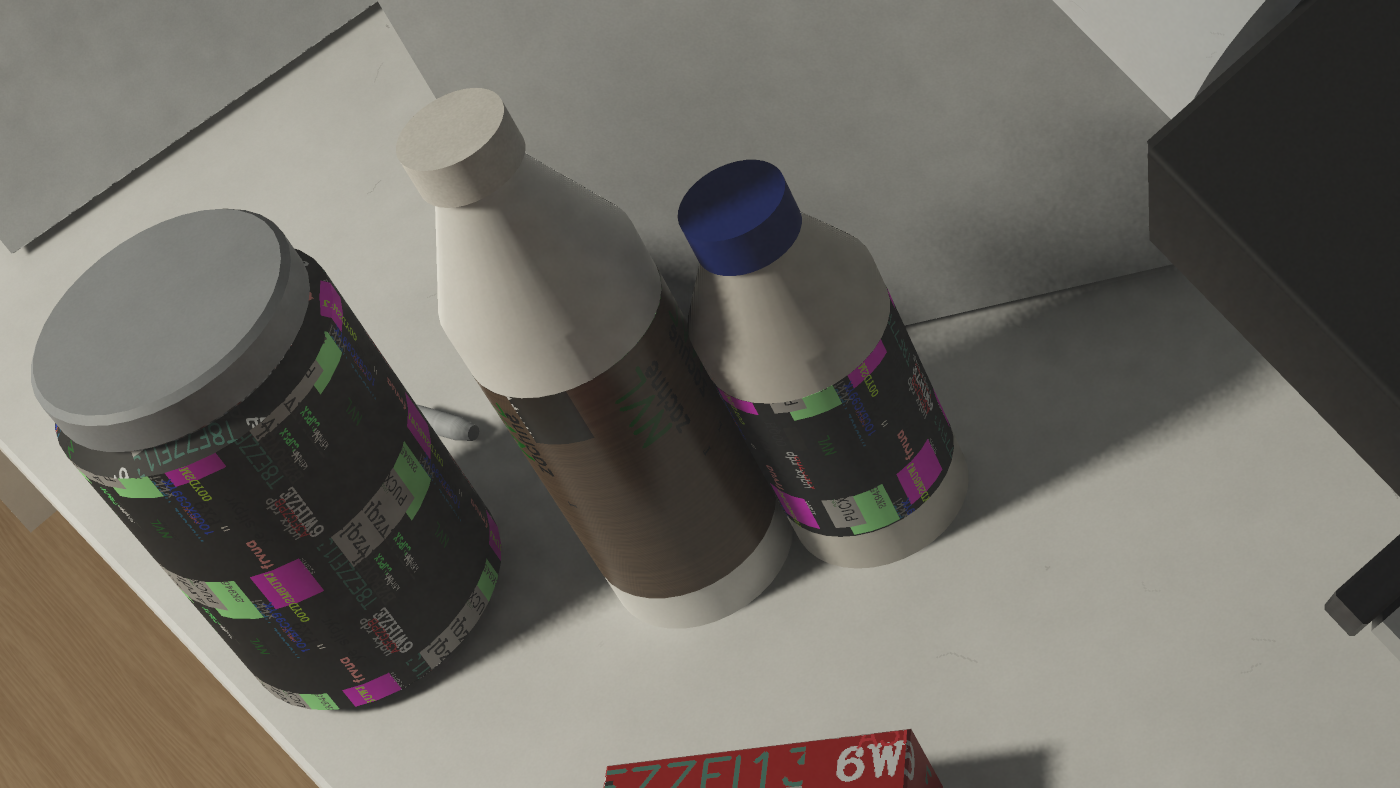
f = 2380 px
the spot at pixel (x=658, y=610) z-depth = 27 in
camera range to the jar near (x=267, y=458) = 25 in
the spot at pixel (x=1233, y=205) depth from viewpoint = 12 in
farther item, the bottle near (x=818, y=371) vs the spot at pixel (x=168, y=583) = the spot at pixel (x=168, y=583)
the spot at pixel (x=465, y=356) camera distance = 25 in
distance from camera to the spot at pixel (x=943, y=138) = 27 in
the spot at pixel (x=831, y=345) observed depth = 25 in
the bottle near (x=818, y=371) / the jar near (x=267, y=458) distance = 6 in
